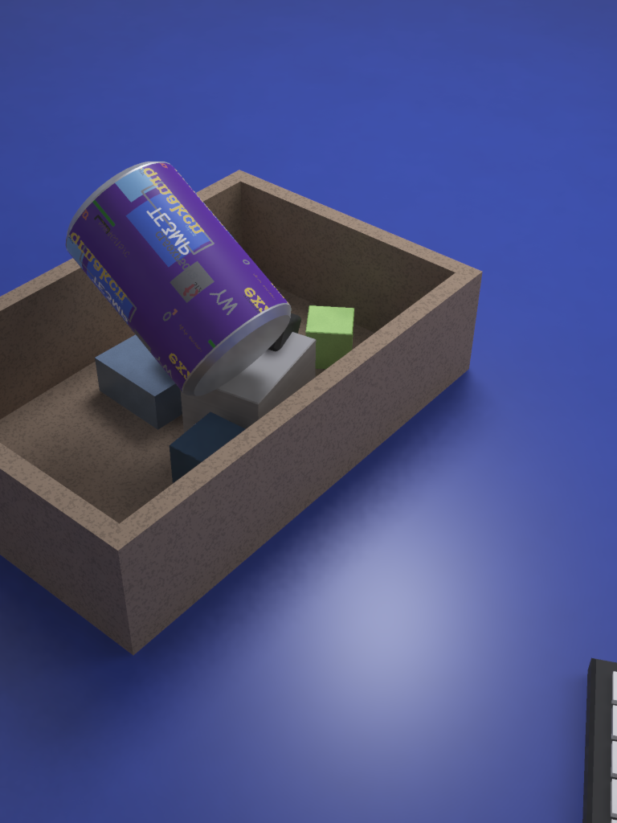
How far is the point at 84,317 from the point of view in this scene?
0.677 meters

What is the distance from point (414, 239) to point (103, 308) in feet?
0.868

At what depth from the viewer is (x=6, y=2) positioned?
120.7 centimetres

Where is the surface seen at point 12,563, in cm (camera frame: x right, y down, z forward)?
(-15.7, 8.1, 57.2)

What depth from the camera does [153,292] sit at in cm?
55.0

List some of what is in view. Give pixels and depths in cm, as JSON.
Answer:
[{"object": "can", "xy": [177, 276], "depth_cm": 54.8}]

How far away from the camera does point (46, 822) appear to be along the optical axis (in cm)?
46.1

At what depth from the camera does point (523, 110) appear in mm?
1010

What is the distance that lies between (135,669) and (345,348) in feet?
0.843

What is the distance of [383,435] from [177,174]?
194mm

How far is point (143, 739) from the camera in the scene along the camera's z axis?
19.37 inches

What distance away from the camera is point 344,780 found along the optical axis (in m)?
0.478

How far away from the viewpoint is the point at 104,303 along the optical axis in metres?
0.686

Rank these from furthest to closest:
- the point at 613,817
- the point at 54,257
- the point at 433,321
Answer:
the point at 54,257, the point at 433,321, the point at 613,817

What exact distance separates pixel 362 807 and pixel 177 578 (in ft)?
0.459

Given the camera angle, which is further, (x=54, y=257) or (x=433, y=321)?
(x=54, y=257)

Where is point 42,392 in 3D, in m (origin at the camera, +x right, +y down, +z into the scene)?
(-0.166, -0.012, 0.676)

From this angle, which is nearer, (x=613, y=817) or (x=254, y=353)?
(x=613, y=817)
